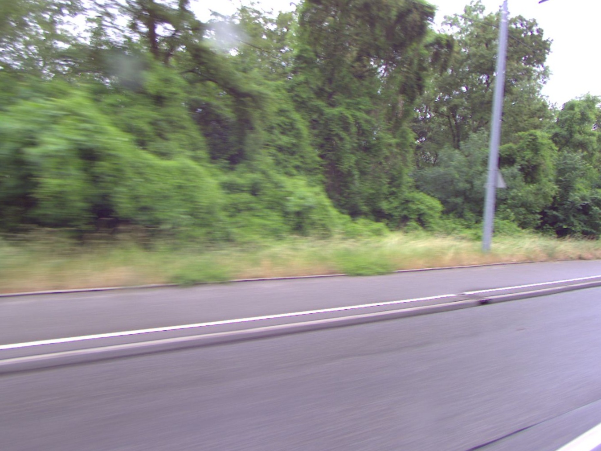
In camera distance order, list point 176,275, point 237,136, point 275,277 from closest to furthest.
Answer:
point 176,275, point 275,277, point 237,136

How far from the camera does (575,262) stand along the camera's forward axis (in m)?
17.2

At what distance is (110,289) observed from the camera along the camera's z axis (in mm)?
7077

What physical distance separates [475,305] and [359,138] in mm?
14678

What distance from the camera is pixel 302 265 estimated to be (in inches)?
406

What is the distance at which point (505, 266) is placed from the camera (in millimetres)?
14325

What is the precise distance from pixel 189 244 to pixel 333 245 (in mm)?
3945

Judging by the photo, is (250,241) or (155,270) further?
(250,241)

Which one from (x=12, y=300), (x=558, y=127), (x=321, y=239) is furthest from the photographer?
(x=558, y=127)

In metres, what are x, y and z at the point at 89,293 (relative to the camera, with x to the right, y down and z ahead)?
(-3.40, 1.04, 6.77)

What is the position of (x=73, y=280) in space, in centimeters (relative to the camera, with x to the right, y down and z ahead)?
(-390, 90, 717)

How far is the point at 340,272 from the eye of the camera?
1071 centimetres

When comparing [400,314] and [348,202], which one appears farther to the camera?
[348,202]

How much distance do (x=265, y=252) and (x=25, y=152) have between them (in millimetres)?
5441

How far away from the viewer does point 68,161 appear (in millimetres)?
7705

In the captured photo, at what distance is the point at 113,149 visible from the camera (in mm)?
8854

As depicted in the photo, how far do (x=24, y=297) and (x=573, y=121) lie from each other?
4127cm

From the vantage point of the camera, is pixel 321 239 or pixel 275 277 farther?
pixel 321 239

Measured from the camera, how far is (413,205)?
23.3m

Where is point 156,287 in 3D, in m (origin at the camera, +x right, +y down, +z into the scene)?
(-2.53, 1.04, 7.49)

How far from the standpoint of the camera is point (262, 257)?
976 cm

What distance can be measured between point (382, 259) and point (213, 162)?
691 cm

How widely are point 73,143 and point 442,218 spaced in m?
21.5
